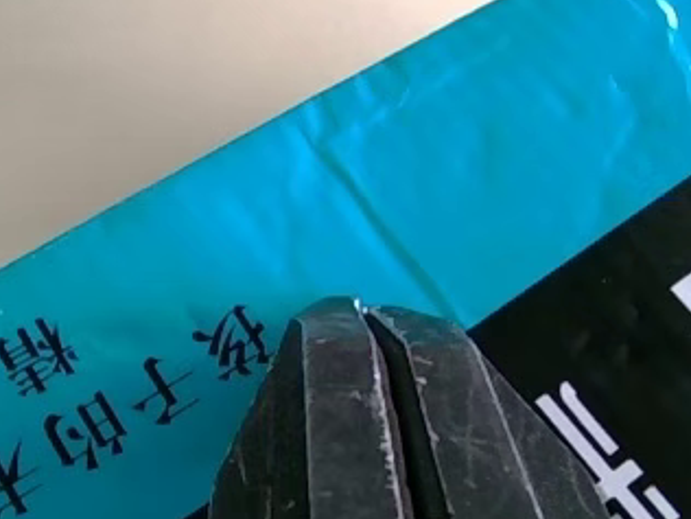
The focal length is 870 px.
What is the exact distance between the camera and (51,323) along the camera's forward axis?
0.359 feet

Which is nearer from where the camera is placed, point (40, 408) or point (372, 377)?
point (372, 377)

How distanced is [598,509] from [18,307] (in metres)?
0.077

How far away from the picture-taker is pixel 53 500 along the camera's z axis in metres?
0.102

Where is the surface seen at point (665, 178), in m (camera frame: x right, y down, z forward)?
(0.045, -0.011, 0.125)

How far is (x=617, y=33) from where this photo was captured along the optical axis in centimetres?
13.6

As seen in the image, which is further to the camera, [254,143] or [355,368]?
[254,143]

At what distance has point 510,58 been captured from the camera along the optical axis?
132 mm

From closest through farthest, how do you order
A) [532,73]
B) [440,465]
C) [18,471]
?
[440,465]
[18,471]
[532,73]

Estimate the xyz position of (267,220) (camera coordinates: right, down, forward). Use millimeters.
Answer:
(-11, -5, 120)

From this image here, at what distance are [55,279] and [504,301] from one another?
0.196 feet

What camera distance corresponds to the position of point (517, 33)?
0.135 meters

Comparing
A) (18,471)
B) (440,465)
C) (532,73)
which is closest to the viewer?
(440,465)

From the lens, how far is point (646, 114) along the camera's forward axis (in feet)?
0.426

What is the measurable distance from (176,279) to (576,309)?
0.174 ft

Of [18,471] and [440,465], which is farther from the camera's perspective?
[18,471]

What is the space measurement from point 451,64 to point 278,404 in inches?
2.90

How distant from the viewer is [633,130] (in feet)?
0.422

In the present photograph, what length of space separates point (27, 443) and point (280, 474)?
50 mm

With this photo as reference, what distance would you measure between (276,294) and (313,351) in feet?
0.127

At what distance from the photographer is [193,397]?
110 millimetres

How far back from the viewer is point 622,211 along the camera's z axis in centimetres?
12.2

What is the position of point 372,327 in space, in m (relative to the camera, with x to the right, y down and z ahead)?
(0.003, 0.007, 0.089)
